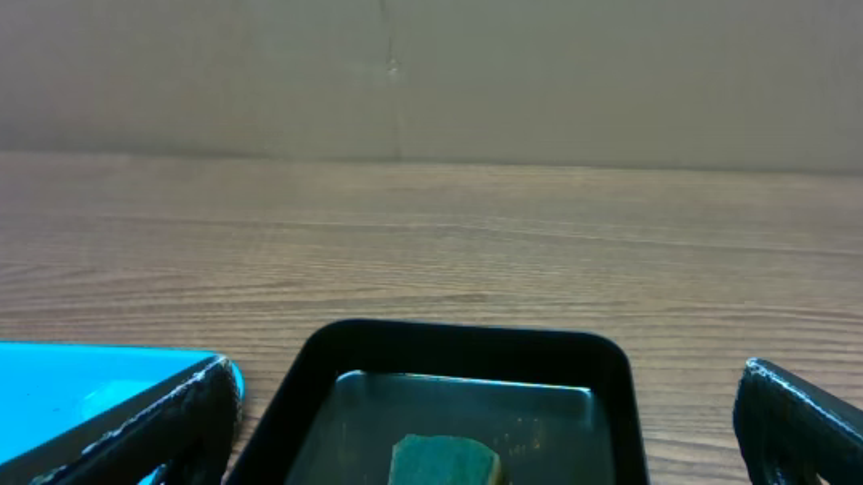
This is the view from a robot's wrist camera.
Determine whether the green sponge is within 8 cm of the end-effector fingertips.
No
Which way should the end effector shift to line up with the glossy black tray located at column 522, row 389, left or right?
Right
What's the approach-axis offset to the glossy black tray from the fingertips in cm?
Roughly 16.9 cm
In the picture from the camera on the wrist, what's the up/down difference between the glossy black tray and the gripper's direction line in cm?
17.1 cm down
